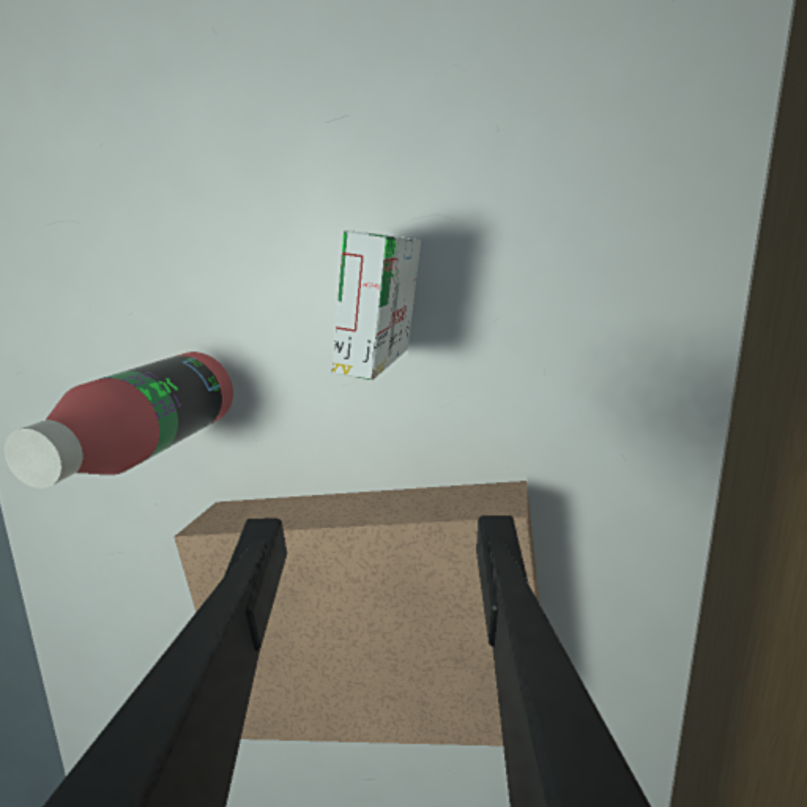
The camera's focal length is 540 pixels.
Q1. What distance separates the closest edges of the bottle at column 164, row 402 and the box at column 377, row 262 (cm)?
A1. 11.0 centimeters

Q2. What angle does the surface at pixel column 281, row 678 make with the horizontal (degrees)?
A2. 0 deg

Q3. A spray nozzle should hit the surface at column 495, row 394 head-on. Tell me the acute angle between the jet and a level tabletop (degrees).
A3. 90 deg

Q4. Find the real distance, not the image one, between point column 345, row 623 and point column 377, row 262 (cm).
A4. 23.5 centimeters

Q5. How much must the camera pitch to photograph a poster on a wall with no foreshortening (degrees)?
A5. 70 deg

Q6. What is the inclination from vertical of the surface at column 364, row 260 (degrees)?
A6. 90 deg

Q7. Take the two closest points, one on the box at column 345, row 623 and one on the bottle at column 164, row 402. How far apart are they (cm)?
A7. 6.1 centimeters

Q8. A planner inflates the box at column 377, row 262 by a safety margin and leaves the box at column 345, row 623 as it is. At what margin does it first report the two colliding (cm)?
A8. 9.7 centimeters

